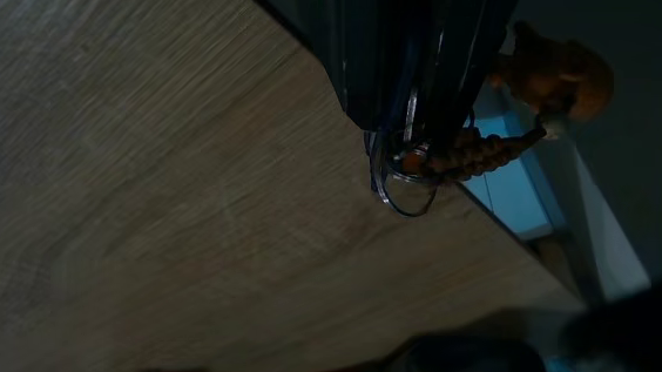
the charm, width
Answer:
0.6 inches.
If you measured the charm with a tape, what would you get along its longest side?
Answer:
0.9 inches.
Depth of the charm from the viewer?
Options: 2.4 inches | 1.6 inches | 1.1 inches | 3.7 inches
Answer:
3.7 inches
